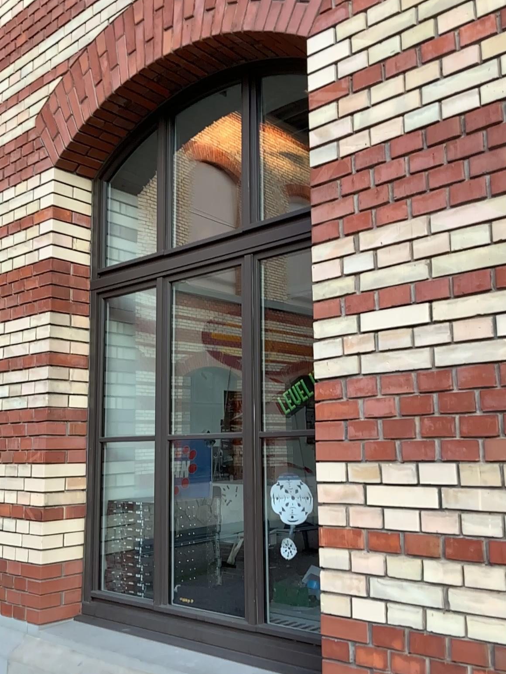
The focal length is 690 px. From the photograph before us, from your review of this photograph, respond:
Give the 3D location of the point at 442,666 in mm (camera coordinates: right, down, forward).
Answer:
(542, 945, 1952)

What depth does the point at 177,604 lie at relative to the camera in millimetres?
3193

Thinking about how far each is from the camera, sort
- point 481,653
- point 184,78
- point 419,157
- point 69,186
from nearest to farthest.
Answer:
point 481,653 → point 419,157 → point 184,78 → point 69,186

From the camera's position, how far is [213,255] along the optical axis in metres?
3.16

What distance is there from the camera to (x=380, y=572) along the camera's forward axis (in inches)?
83.7

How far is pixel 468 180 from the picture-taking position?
208cm

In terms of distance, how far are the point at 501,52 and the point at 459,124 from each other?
0.23 meters

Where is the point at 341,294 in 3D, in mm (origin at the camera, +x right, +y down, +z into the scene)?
(300, -145, 2357)

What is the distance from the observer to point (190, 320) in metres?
4.94

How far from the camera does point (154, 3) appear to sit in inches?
130

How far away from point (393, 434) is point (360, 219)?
0.73 m

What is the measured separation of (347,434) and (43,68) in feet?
9.38

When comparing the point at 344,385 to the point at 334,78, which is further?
the point at 334,78

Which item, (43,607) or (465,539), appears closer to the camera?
(465,539)

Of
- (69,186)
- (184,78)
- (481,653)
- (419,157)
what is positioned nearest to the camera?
(481,653)

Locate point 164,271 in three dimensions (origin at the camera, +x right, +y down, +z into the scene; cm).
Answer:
(-43, -32, 341)

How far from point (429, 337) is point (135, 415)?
7.56 feet

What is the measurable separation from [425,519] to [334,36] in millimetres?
1701

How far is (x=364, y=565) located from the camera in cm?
217

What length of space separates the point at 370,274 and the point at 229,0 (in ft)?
4.75

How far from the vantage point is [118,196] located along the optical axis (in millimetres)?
4086

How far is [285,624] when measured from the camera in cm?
281

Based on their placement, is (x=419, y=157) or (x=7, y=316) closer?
(x=419, y=157)
